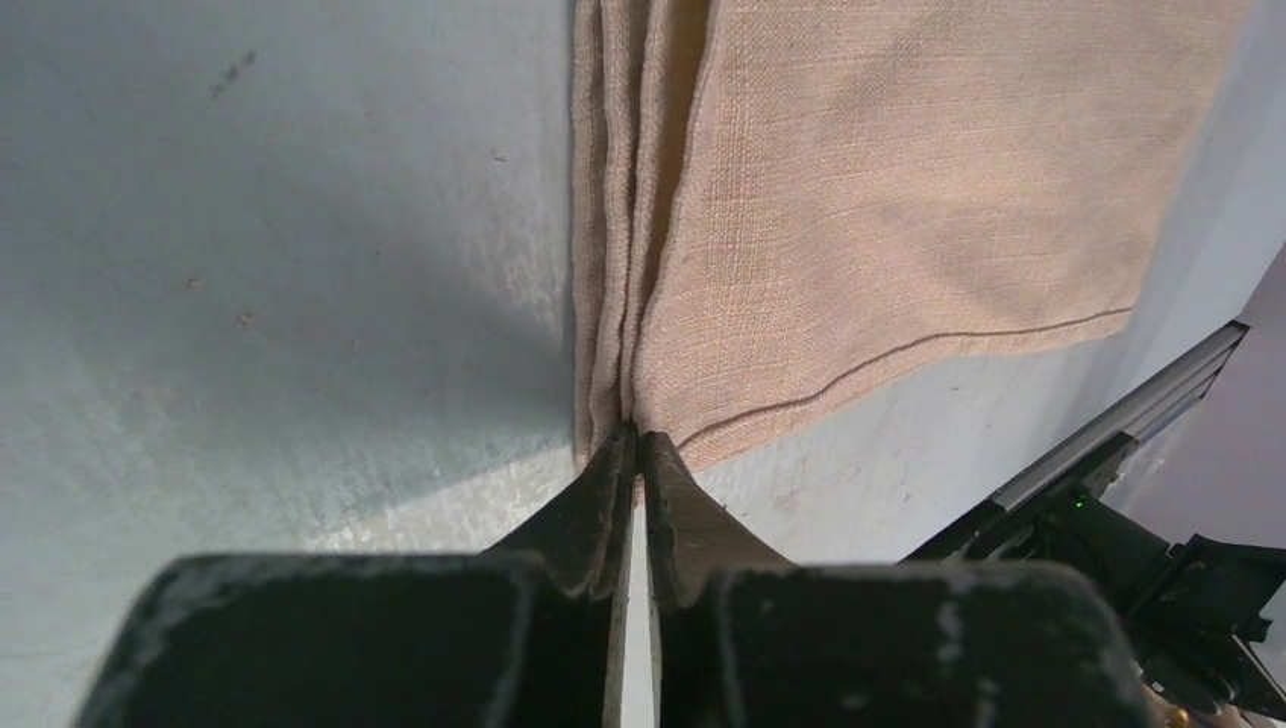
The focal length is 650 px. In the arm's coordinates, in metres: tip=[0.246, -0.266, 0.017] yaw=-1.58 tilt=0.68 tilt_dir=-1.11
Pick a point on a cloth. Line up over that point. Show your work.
Cloth: at (872, 193)
Where the gripper would land: (617, 424)
Error right in the image ≈ 0.072 m
Error up in the image ≈ 0.044 m
Image right, in the arm's axes = (cos(yaw), sin(yaw)) = (cos(-1.58), sin(-1.58)) = (-0.009, -1.000)
Image up, in the arm's axes = (-sin(yaw), cos(yaw)) = (1.000, -0.009)
Move = error right · image right + error up · image up = 0.072 · (-0.009, -1.000) + 0.044 · (1.000, -0.009) = (0.043, -0.072) m
Goal = tip + move = (0.246, -0.266) + (0.043, -0.072) = (0.289, -0.338) m
Length of the move = √(0.043² + (-0.072)²) = 0.084 m
Already lined up (within 0.02 m)? 0.084 ≥ 0.02, so no
